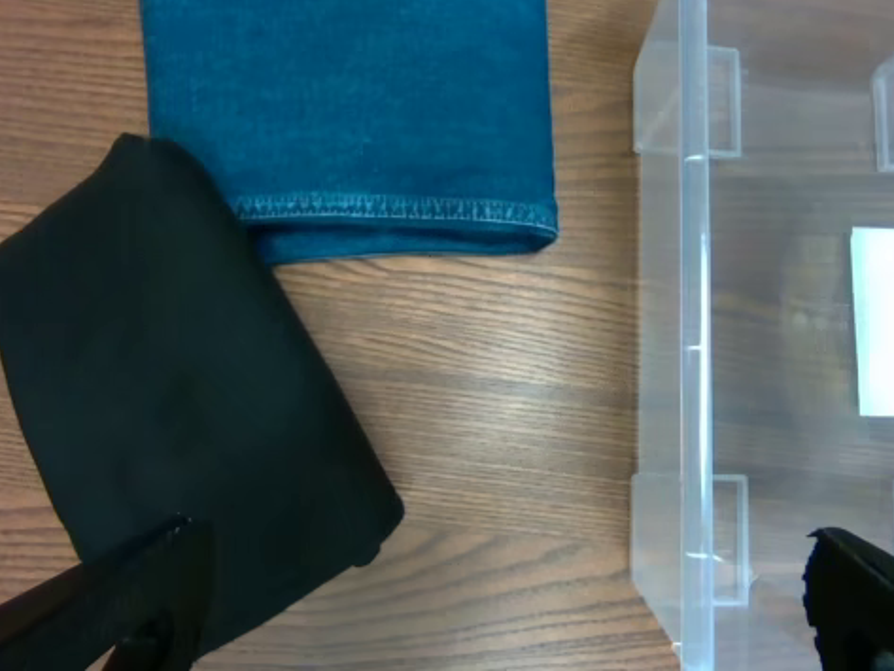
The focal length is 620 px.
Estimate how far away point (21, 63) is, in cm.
36.2
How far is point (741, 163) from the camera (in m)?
0.40
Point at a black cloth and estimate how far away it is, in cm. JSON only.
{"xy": [186, 412], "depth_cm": 29.7}
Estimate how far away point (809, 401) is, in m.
0.39
